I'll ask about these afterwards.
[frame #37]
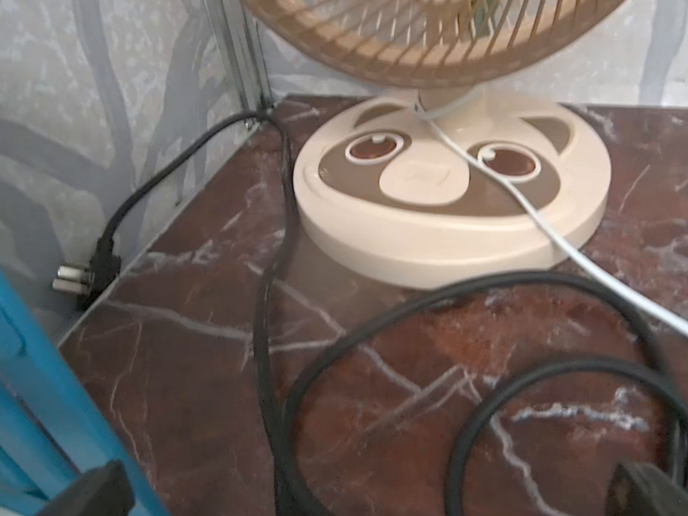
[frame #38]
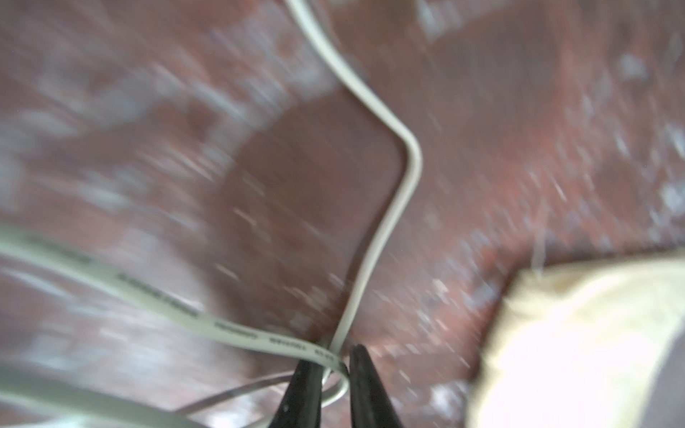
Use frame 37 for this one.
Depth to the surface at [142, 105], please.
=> 16.6 in.
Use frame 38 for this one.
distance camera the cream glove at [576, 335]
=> 5.0 in.
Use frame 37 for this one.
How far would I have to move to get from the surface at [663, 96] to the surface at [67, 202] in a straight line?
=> 19.4 in.
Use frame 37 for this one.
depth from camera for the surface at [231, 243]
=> 13.5 in.
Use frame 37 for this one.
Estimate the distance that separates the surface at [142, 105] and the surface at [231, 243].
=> 6.5 in.
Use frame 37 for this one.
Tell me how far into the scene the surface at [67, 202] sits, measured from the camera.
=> 14.7 in.
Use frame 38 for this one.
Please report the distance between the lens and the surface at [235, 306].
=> 3.3 in.
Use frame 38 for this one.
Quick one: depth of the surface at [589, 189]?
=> 4.5 in.
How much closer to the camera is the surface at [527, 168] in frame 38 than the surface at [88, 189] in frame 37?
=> 11.3 in.
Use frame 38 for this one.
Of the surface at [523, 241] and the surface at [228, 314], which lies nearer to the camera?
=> The surface at [228, 314].
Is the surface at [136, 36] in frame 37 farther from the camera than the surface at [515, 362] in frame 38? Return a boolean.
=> True
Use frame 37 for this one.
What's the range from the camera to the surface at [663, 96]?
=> 16.5 in.
